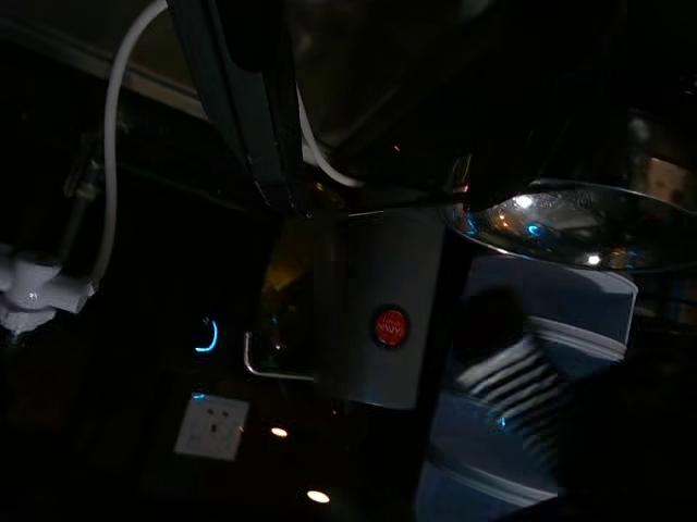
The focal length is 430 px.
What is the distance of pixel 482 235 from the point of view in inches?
14.40

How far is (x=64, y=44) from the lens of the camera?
1.476ft

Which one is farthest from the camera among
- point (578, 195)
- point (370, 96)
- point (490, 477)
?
point (490, 477)

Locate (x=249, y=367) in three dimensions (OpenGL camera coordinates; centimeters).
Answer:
(-9.4, -9.4, -41.1)

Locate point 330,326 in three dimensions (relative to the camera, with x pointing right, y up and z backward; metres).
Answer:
(-0.021, -0.066, -0.487)

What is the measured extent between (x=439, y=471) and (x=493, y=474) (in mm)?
79

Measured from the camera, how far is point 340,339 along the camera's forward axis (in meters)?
0.474

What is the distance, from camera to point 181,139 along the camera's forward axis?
549mm

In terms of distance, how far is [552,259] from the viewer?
36.6cm

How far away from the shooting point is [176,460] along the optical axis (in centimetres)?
59.1

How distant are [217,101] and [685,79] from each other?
28.0 centimetres

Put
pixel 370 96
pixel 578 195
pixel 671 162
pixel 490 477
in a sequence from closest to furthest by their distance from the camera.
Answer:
1. pixel 671 162
2. pixel 578 195
3. pixel 370 96
4. pixel 490 477

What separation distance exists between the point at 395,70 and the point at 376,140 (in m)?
0.083

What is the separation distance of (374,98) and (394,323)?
232 mm

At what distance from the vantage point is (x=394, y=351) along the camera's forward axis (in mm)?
464

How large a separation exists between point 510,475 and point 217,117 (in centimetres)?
56.3

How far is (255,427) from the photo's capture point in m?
0.628

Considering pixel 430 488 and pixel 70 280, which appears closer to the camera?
pixel 70 280

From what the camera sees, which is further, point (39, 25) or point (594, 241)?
point (39, 25)

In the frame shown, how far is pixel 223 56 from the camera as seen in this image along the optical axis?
6.4 cm

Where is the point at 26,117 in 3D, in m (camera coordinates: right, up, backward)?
(-0.396, 0.186, -0.524)

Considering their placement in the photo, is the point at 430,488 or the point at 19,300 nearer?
the point at 19,300

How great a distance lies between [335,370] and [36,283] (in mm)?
287
